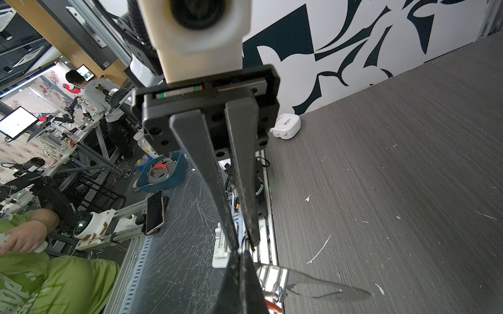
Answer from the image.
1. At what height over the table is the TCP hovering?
35.0 centimeters
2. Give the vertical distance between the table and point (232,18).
43.0 centimeters
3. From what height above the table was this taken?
44.2 centimeters
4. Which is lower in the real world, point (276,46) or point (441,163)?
point (441,163)
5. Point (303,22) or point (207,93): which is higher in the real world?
point (207,93)
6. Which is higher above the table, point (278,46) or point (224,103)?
point (224,103)
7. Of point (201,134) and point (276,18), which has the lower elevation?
point (276,18)
